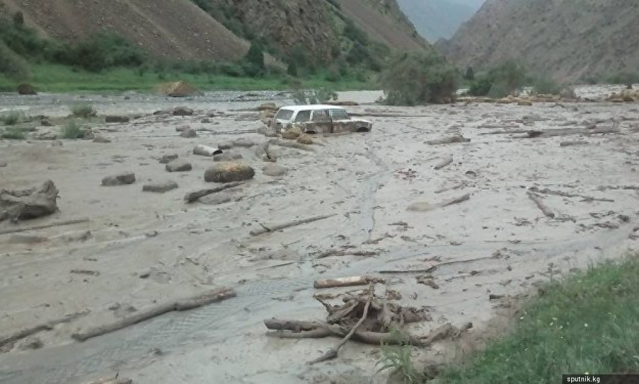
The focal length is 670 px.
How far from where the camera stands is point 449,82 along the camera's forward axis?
1597 inches

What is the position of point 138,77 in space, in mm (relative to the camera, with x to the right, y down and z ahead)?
(-14219, -9034, 52781)

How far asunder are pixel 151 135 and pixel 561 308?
701 inches

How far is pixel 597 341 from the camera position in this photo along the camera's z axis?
13.5 ft

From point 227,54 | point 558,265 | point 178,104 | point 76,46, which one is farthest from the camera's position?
point 227,54

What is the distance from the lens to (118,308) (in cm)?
672

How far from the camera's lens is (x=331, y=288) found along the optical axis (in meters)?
7.21

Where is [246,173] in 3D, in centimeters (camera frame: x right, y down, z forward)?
(-144, -36, 1329)

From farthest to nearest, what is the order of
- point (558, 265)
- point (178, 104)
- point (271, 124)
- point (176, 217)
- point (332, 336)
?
point (178, 104), point (271, 124), point (176, 217), point (558, 265), point (332, 336)

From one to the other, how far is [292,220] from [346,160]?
6.55 m

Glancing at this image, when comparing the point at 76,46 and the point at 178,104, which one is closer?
the point at 178,104

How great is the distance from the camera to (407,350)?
5.09 m

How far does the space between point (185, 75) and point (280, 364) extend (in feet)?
174

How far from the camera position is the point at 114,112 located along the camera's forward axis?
1230 inches

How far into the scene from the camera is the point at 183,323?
6.43 meters

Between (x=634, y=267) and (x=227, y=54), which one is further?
(x=227, y=54)

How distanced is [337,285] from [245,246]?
212cm

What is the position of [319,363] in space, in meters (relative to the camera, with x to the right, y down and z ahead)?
(0.00, 1.39, 5.43)

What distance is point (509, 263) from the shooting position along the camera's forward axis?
8.09 m

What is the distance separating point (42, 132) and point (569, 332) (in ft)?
64.5

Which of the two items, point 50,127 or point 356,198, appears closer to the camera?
point 356,198

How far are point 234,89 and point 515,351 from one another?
169 ft

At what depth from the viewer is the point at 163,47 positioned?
60.0m
